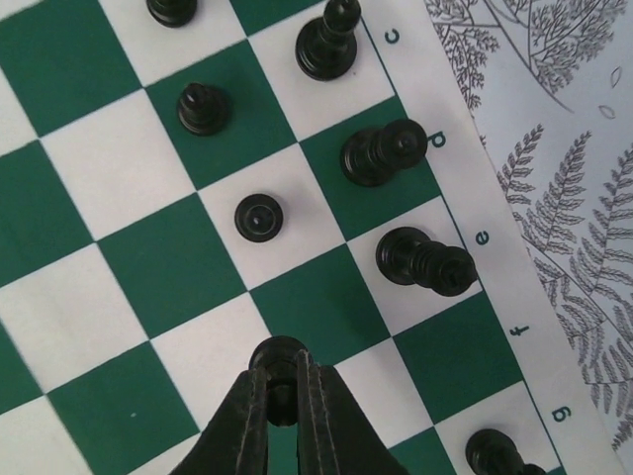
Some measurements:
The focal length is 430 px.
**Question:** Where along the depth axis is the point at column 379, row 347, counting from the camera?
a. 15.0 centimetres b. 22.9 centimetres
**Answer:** a

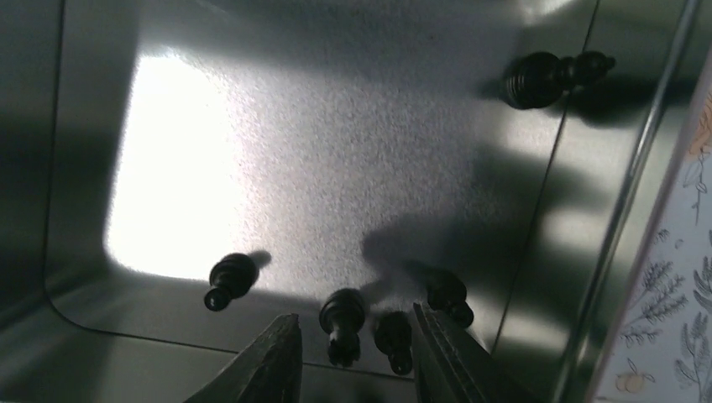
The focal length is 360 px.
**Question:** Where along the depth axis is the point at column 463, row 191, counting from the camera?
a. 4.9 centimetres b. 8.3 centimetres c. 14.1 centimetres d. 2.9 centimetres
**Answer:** c

